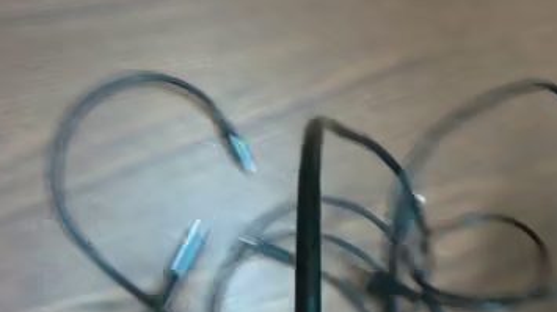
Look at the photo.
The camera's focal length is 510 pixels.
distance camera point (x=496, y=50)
Close to 46.7 centimeters.
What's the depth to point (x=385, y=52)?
Close to 44.2 centimeters.
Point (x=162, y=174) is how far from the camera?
Roughly 37.6 centimeters from the viewpoint.
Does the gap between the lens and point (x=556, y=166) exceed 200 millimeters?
Yes.
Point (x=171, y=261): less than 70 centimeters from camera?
Yes.
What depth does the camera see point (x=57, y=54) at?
Depth: 38.6 centimeters.
